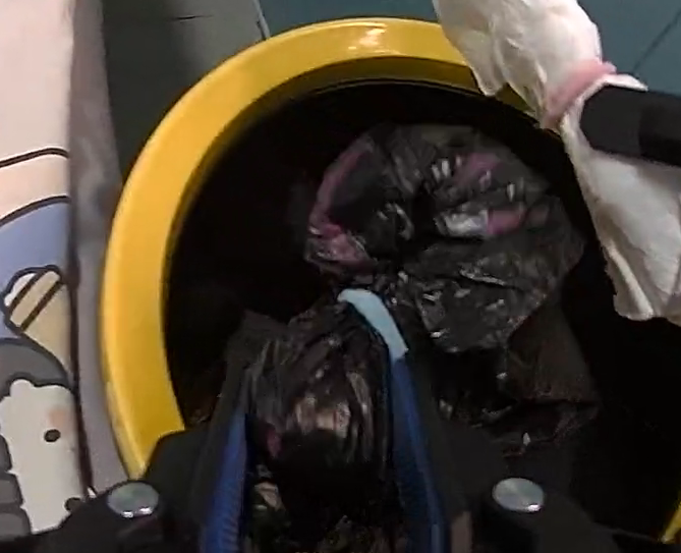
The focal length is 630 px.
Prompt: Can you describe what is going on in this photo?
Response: A gripper with blue-lined fingers is reaching over a round, yellow-rimmed container with crumpled dark plastic inside. A white, crumpled item with a pink band hangs near the upper right, and a surface with cartoon drawings is on the left.

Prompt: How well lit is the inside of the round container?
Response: It is very dark inside, so much of the detail is lost in shadow.

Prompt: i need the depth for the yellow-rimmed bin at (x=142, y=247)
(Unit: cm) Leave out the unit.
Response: 18.4

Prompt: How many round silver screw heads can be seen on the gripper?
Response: Two

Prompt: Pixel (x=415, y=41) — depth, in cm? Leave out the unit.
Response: 26.5

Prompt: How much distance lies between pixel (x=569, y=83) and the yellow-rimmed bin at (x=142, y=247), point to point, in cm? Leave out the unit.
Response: 13.6

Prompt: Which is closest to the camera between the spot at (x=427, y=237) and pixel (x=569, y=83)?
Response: spot at (x=427, y=237)

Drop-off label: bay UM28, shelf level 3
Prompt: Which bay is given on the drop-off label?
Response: Bay UM28

